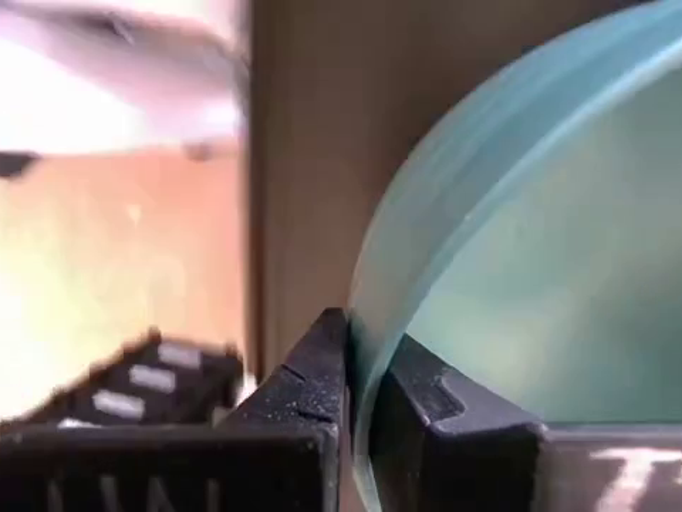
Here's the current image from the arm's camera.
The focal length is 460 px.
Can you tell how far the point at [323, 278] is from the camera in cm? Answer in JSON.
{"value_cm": 22.6}
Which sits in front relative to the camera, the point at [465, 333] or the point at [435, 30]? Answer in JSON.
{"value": "point at [465, 333]"}
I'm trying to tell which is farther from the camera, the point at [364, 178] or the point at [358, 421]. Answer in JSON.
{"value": "point at [364, 178]"}
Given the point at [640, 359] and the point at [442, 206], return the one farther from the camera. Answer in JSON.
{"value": "point at [640, 359]"}
